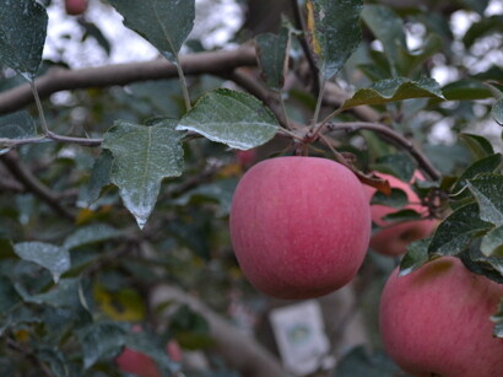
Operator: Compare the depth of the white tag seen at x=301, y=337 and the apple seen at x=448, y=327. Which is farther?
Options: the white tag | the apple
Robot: the white tag
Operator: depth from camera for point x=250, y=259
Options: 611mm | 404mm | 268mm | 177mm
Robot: 611mm
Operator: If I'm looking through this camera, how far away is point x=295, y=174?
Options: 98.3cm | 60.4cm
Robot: 60.4cm
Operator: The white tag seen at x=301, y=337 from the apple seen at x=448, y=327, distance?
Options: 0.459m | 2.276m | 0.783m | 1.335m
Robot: 0.783m
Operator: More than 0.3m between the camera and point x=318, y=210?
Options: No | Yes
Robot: Yes
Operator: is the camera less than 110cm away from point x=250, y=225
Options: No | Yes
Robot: Yes
